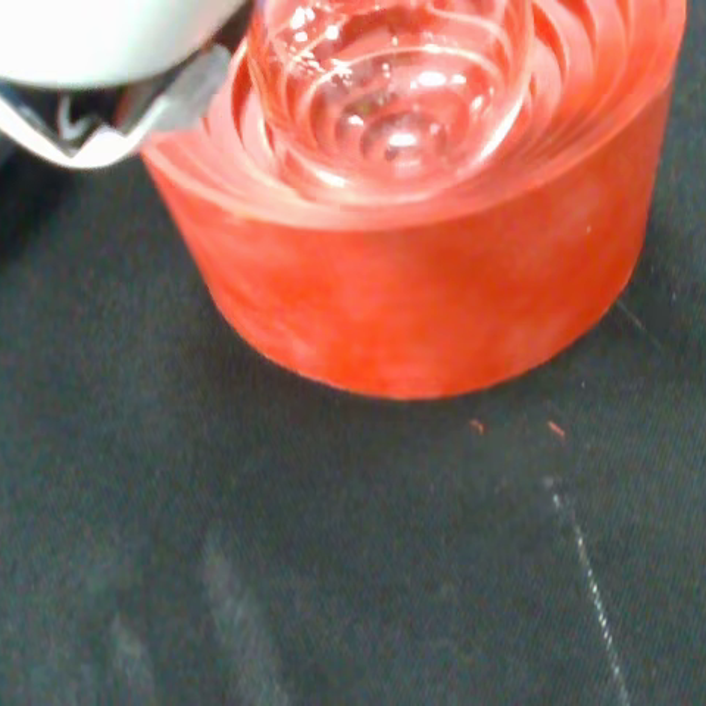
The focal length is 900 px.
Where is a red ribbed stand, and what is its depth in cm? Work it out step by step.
Location: (437, 297)
Edge pixels: (190, 250), (655, 169)
Size in the image = sqrt((655 - 190)^2 + (250 - 169)^2) = 472 px
Physical size ≈ 8.0 cm
Distance = focal length * physical size / size in the image = 900 * 8.0 / 472 = 15.3 cm
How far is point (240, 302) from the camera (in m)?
0.16
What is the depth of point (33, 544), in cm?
15.8
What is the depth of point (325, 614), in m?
0.14
